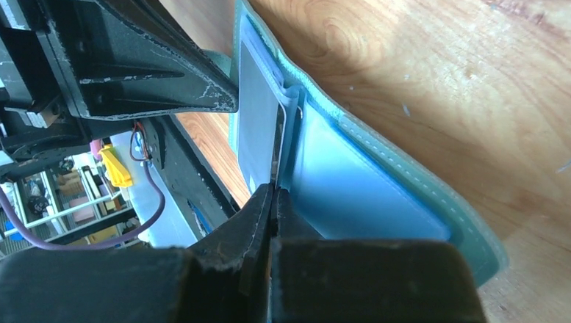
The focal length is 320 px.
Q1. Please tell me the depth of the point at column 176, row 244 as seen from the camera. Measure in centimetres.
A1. 53.3 cm

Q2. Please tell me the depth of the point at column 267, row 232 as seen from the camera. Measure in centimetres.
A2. 9.8 cm

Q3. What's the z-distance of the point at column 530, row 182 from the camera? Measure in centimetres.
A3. 8.4 cm

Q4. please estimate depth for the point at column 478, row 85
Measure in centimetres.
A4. 8.6 cm

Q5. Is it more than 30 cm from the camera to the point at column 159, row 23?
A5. no

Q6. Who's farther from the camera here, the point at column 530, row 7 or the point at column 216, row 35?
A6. the point at column 216, row 35

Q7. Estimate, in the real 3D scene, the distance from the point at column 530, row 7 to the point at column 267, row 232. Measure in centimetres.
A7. 8.9 cm

